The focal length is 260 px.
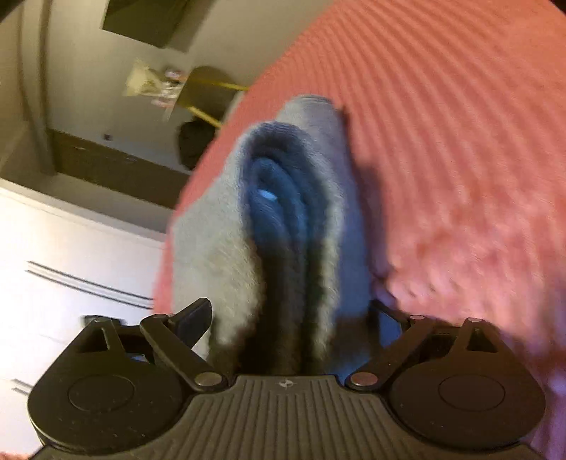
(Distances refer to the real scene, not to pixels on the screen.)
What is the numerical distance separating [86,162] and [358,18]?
348.2 cm

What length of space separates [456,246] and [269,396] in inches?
4.19

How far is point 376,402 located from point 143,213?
397.0 centimetres

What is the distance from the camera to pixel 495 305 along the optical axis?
0.279 ft

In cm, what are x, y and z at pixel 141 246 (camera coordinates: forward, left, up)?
(178.6, 111.0, -4.1)

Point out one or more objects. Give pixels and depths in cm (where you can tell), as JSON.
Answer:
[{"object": "bedspread", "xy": [460, 141], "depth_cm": 11.3}, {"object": "pants", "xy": [290, 212]}]

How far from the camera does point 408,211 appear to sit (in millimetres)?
137

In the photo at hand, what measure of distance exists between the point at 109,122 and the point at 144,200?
150.7cm

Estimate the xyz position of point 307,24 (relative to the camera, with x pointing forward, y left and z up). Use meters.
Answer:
(1.312, -0.129, 1.440)

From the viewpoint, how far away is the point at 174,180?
296.1 centimetres

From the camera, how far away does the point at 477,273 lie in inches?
3.78

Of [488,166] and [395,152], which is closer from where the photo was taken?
[488,166]

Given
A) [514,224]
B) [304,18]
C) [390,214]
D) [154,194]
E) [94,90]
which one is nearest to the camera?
[514,224]

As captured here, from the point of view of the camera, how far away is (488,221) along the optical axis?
95mm

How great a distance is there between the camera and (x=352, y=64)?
0.217m

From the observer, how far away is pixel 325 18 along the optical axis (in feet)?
1.000

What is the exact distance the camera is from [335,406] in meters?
0.050

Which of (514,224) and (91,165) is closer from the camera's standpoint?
(514,224)
